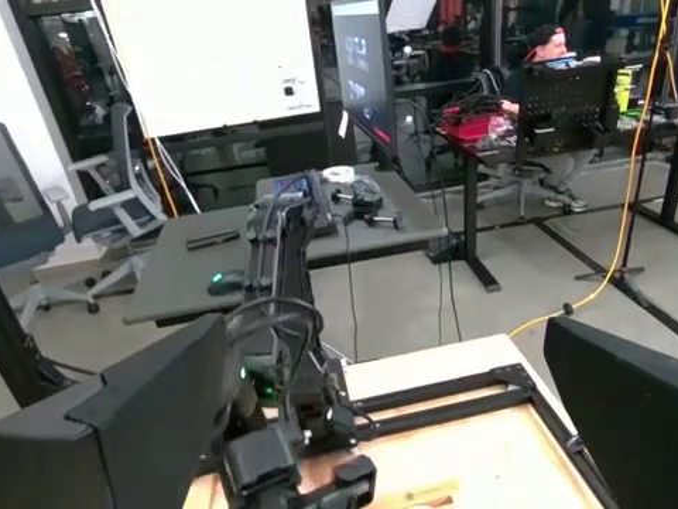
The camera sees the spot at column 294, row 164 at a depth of 3.26 metres.
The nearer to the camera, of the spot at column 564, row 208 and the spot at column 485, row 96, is the spot at column 485, row 96.
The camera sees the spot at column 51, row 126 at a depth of 3.07 metres.
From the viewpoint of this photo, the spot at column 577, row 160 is 2.85 metres away.
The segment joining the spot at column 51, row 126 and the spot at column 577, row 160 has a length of 3.43 metres.
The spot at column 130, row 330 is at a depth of 2.62 metres.
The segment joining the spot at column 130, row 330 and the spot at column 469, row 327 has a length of 1.86 metres.
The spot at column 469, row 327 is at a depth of 2.27 metres.
